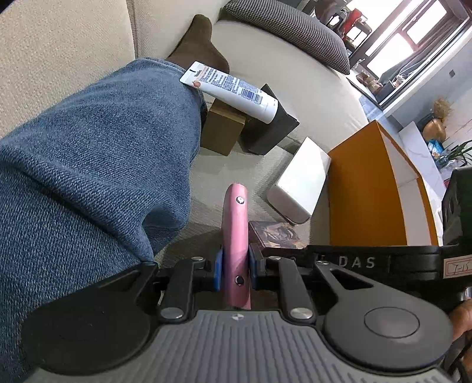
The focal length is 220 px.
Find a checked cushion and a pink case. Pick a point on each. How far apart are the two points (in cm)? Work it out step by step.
Checked cushion: at (289, 32), depth ≈ 58.4 cm
Pink case: at (235, 236), depth ≈ 14.3 cm
Difference in the image plane ≈ 62.9 cm
Depth difference = 58.4 - 14.3 = 44.1 cm
Total distance = sqrt(difference in the image plane^2 + depth difference^2) = sqrt(62.9^2 + 44.1^2) = 76.8 cm
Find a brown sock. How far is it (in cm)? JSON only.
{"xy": [198, 47], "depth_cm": 32.2}
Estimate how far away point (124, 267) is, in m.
0.097
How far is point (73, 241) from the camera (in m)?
0.073
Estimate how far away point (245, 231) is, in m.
0.147
